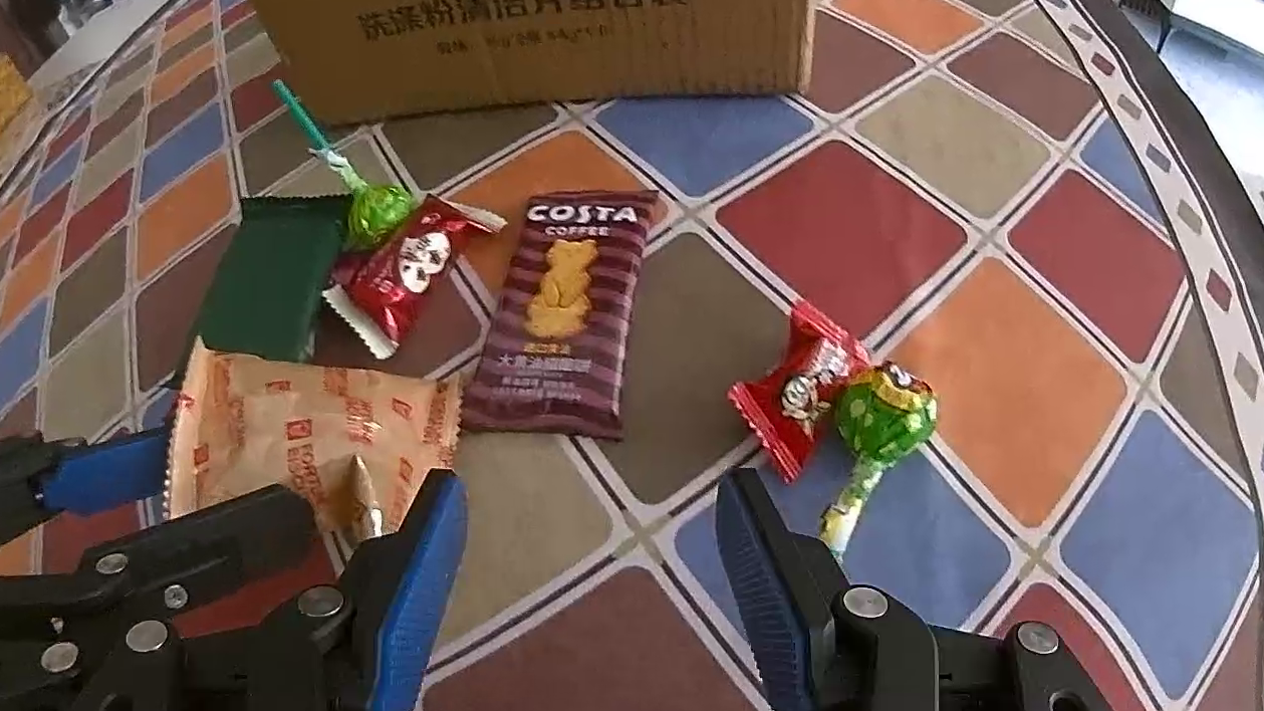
Measured side to side, is the biscuit packet @ (x=551, y=366) larger than 27 mm?
=> Yep
Does the small red candy @ (x=780, y=406) or the biscuit packet @ (x=551, y=366) sit farther from the camera?
=> The biscuit packet
